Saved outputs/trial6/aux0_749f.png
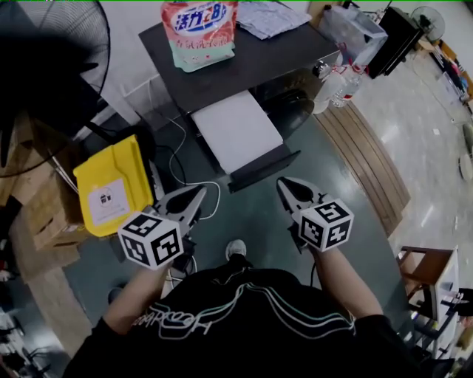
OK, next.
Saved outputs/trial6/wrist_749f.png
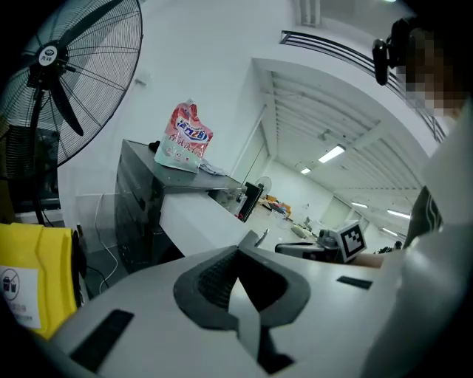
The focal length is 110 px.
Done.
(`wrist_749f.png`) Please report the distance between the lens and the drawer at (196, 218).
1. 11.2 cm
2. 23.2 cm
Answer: 2
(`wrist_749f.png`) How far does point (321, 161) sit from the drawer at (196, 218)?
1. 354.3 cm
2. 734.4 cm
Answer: 1
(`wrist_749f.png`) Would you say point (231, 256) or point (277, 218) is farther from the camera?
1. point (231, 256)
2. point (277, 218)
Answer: 2
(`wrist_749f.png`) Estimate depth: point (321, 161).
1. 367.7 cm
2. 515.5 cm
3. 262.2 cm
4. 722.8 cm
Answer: 3
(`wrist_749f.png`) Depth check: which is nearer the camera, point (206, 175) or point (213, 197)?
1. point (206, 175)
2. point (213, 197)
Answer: 2
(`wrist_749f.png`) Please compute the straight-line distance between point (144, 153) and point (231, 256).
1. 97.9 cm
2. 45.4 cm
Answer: 2
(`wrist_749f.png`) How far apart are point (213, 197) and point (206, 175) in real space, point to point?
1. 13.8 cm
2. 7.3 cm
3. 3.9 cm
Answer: 1
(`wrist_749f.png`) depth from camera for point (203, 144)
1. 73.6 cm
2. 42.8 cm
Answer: 2
